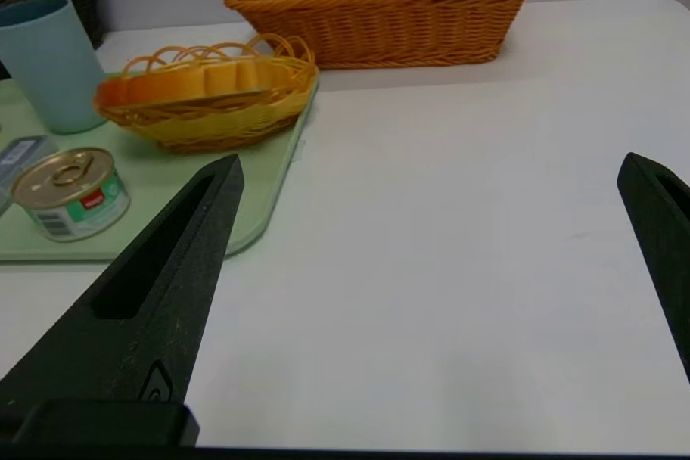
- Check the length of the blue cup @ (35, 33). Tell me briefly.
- Around 4.8 inches, longest side.
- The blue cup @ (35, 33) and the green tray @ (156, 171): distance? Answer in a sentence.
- I'd say 5.8 inches.
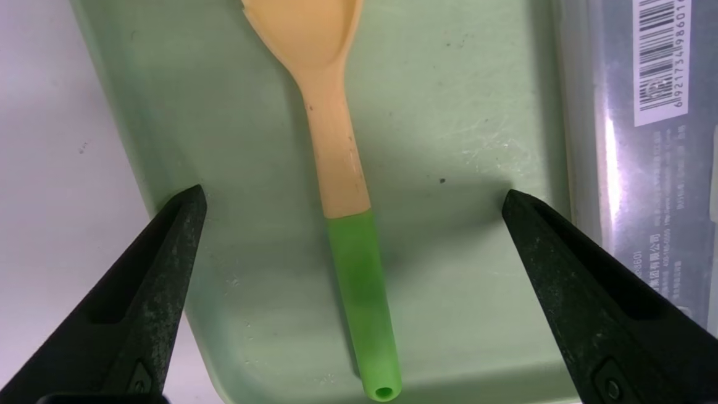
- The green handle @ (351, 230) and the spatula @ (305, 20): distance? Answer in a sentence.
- I'd say 2.3 inches.
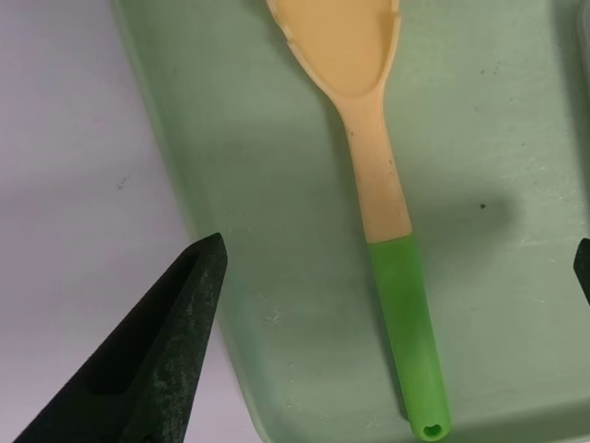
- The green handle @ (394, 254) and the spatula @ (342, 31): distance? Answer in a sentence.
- I'd say 2.5 inches.
